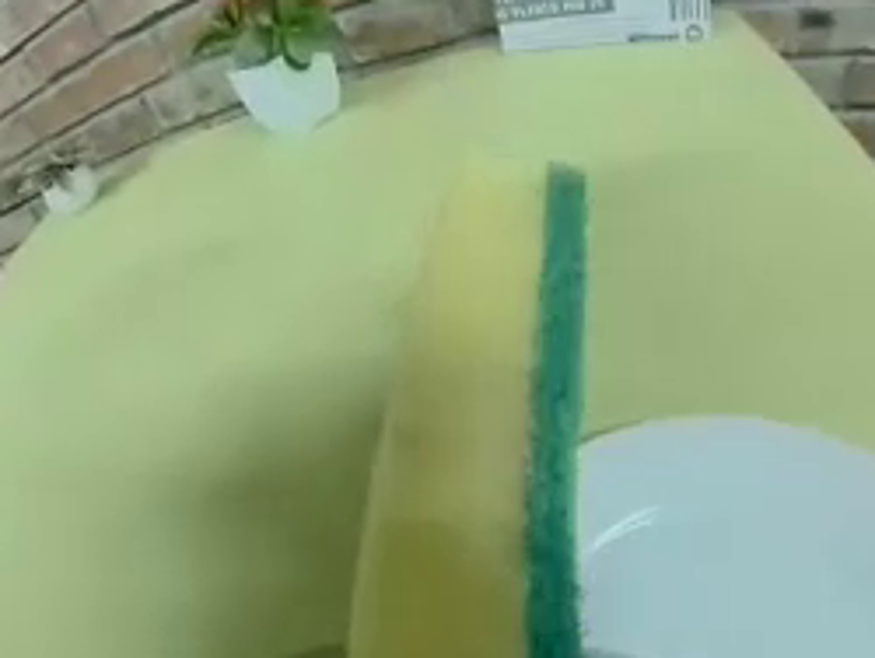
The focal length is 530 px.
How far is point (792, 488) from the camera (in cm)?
13.6
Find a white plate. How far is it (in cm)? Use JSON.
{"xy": [817, 565], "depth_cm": 12.6}
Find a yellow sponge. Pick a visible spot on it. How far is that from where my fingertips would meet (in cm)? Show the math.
Where the fingertips would meet: at (453, 648), depth: about 10.7 cm
Yellow sponge: at (453, 530), depth: about 9.6 cm
Ahead = object depth - fingertip depth = 9.6 - 10.7 = -1.1 cm
Right of the fingertips: about 0.1 cm
Down from the fingertips: about -2.9 cm
Total distance = sqrt(ahead^2 + right^2 + down^2) = sqrt((-1.1)^2 + 0.1^2 + (-2.9)^2) = 3.1 cm
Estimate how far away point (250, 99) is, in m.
0.39
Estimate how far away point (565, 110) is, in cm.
31.8
